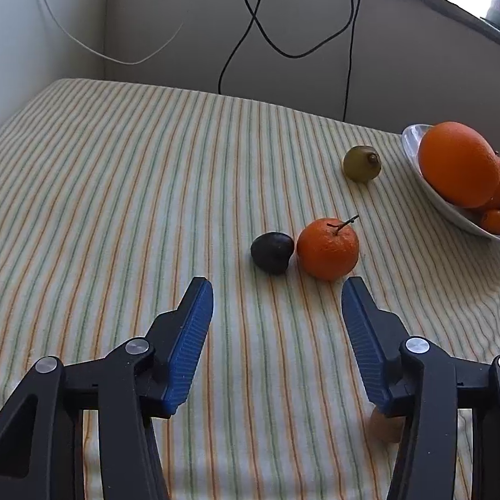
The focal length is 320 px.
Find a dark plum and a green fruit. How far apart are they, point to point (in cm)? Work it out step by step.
Dark plum: pixel (272, 253), depth ~ 18.0 cm
Green fruit: pixel (361, 164), depth ~ 25.9 cm
Offset in the image plane ~ 9.4 cm
Depth offset = 25.9 - 18.0 = 7.9 cm
Total distance = sqrt(offset in the image plane**2 + depth offset**2) = sqrt(9.4**2 + 7.9**2) = 12.3 cm
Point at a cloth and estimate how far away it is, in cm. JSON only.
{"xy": [76, 194], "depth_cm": 18.6}
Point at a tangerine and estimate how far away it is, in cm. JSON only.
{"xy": [328, 249], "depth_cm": 17.6}
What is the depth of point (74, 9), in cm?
29.1
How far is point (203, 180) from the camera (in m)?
0.229
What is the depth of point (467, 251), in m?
0.246
